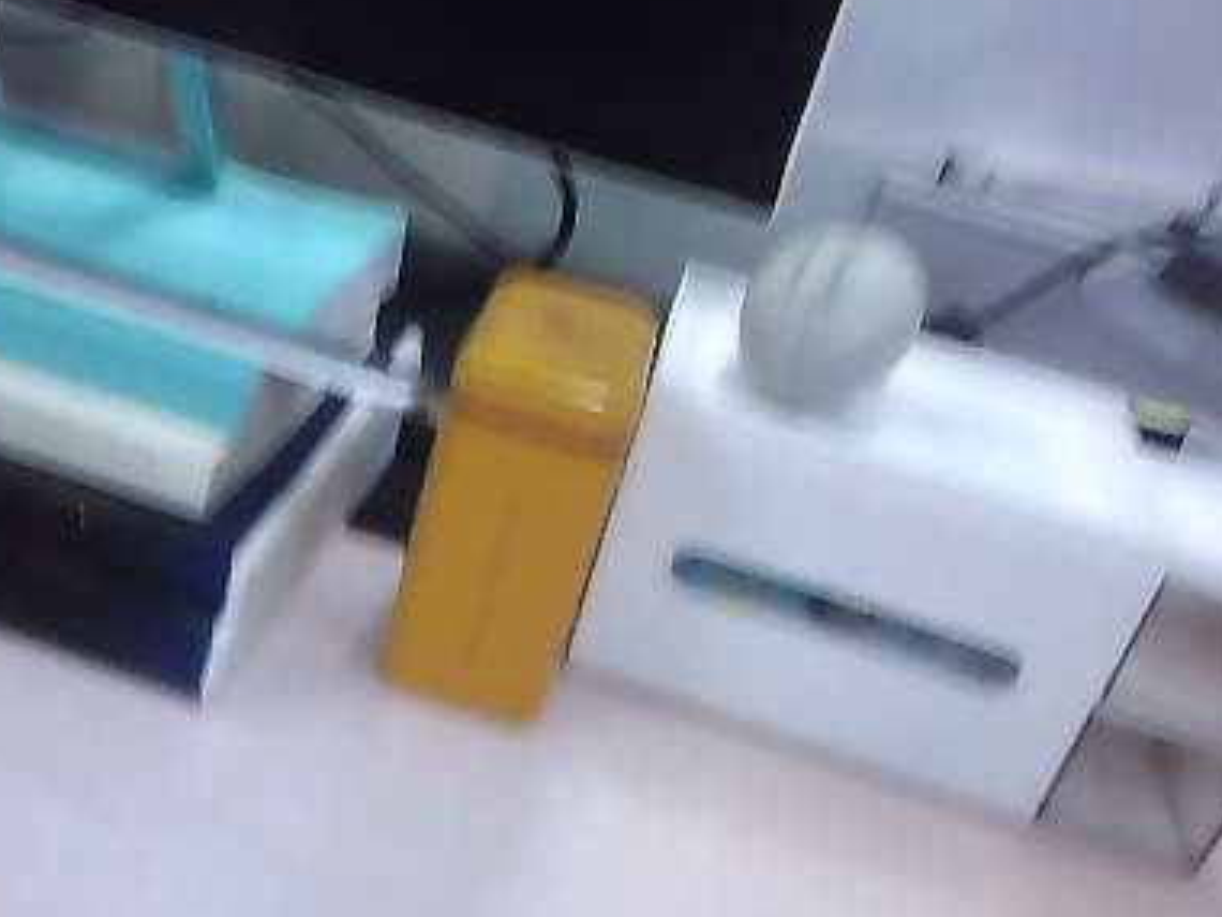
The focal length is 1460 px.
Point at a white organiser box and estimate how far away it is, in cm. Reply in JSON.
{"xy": [950, 587], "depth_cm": 48.7}
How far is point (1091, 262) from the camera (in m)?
0.600
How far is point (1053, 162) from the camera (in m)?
0.694
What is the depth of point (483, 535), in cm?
47.3
